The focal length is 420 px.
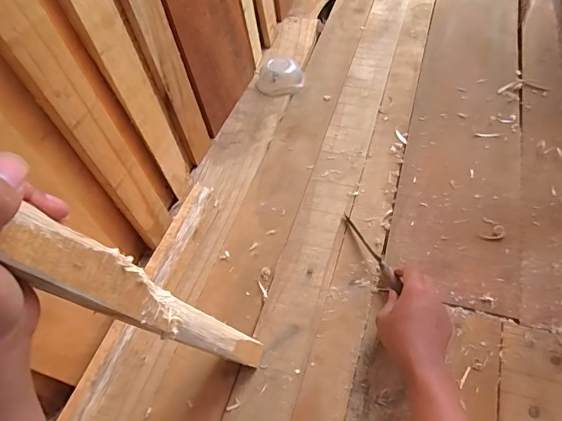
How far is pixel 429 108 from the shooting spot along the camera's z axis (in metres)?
0.791

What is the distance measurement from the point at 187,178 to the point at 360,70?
43.7 cm

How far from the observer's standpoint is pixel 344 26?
98.0cm

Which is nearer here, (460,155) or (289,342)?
(289,342)

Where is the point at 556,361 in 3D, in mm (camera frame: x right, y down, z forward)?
(355, 195, 519)

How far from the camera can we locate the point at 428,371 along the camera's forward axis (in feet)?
1.414

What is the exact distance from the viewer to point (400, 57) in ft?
2.953

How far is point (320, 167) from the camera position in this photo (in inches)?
29.16

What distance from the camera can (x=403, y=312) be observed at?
1.600ft

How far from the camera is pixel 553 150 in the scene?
2.260ft

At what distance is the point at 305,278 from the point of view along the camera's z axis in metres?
0.627

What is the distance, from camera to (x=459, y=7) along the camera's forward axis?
0.992 m

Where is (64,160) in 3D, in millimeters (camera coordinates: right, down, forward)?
(-248, -58, 497)

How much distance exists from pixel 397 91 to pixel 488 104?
0.174 m

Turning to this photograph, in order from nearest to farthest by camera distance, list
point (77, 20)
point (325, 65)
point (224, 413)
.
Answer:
point (77, 20) < point (224, 413) < point (325, 65)

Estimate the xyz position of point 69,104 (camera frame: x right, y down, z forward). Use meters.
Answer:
(-0.228, -0.114, 0.467)

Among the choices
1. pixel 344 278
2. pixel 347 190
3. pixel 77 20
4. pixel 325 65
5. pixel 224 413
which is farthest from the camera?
pixel 325 65

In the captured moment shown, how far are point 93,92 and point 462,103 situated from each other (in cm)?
64.0

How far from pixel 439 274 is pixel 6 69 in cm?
57.1

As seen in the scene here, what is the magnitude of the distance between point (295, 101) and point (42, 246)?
0.695 m

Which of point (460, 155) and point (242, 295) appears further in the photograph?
point (460, 155)

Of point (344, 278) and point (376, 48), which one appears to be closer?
point (344, 278)

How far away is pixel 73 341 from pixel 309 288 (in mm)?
313
